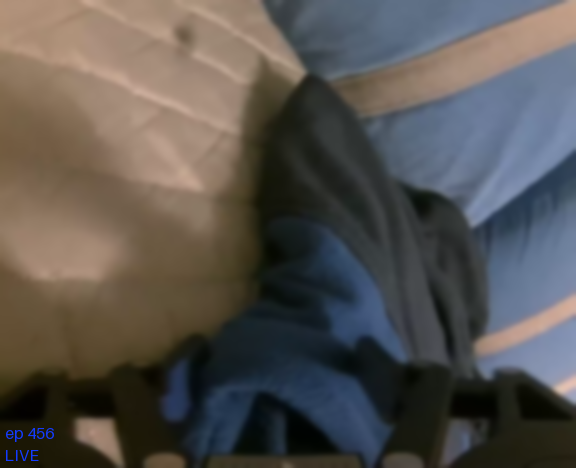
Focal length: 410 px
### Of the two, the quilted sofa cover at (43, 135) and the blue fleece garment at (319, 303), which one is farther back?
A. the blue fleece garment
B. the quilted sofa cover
A

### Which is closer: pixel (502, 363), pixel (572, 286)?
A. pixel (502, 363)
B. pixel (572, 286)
B

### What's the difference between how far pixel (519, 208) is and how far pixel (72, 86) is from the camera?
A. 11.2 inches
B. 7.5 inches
A

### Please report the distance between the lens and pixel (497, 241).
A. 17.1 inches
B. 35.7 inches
A

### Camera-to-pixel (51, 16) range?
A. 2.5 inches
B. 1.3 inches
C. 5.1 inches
C

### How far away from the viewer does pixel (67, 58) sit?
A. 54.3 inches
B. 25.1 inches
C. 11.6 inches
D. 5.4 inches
D

